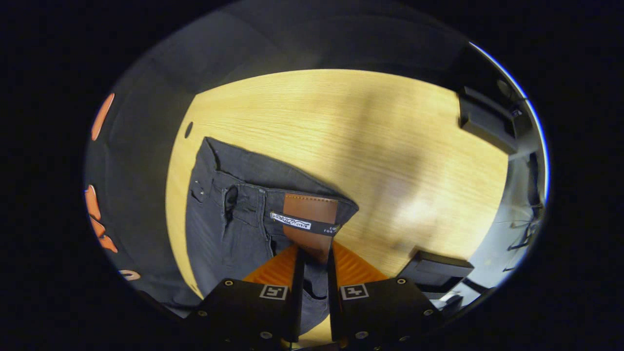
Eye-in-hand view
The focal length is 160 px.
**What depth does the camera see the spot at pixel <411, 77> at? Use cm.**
12.2 centimeters

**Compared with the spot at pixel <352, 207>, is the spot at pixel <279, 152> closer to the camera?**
no

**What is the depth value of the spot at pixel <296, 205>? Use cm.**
12.9 centimeters

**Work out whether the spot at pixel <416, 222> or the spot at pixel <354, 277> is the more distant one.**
the spot at pixel <416, 222>

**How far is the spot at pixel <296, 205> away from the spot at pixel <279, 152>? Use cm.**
8.3 centimeters

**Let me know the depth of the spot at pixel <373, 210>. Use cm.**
13.1 centimeters

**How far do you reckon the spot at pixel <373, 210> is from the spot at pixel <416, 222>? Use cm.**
4.3 centimeters

